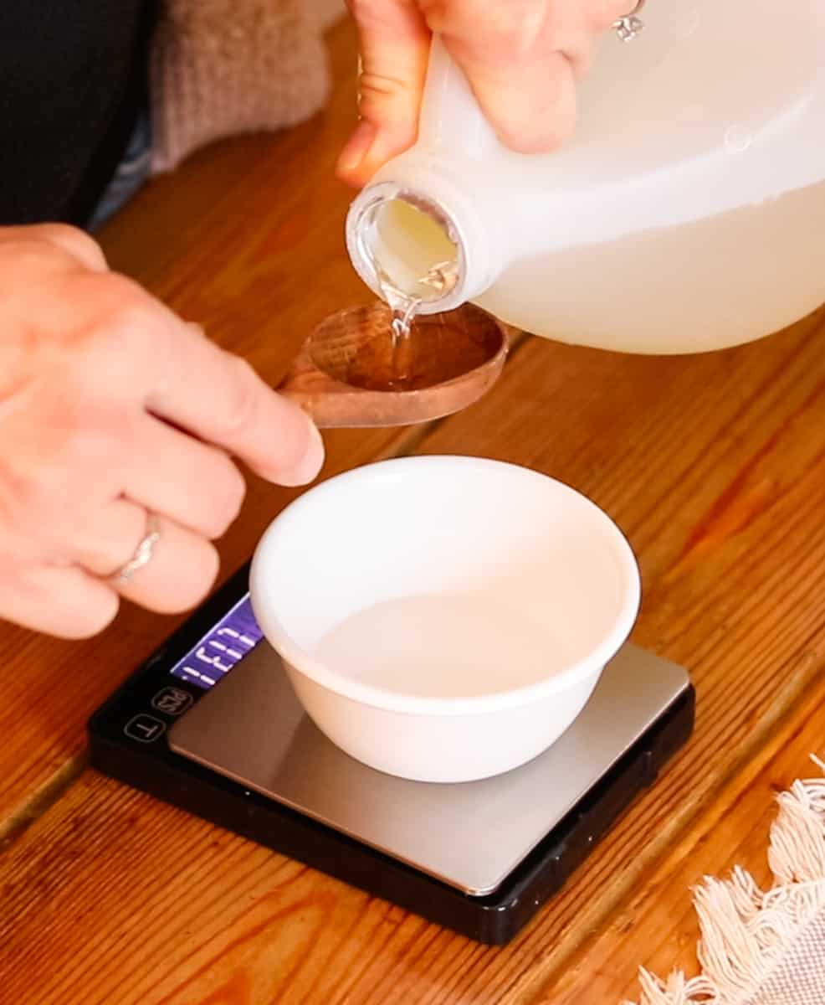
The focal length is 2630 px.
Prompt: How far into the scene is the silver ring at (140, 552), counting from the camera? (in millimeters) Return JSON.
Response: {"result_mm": 561}

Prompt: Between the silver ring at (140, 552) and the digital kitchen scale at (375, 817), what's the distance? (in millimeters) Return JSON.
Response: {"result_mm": 94}

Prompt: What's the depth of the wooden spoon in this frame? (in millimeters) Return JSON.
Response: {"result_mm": 642}

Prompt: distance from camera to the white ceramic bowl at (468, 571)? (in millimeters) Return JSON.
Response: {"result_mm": 663}

